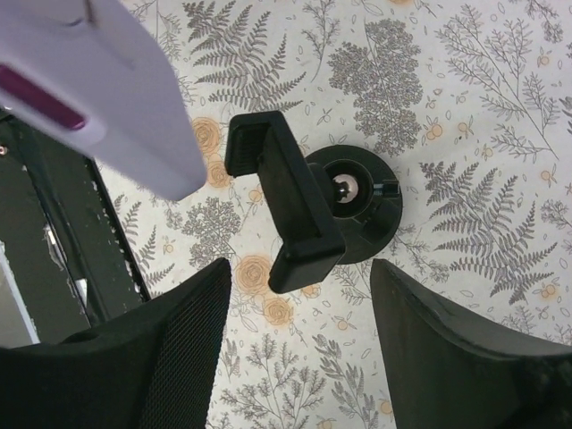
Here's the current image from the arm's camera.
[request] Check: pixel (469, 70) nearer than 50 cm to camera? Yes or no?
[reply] yes
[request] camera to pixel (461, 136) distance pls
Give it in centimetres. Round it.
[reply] 36 cm
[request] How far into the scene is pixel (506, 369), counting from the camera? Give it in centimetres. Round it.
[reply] 5 cm
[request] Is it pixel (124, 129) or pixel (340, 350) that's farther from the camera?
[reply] pixel (340, 350)
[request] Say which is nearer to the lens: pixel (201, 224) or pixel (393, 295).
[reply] pixel (393, 295)
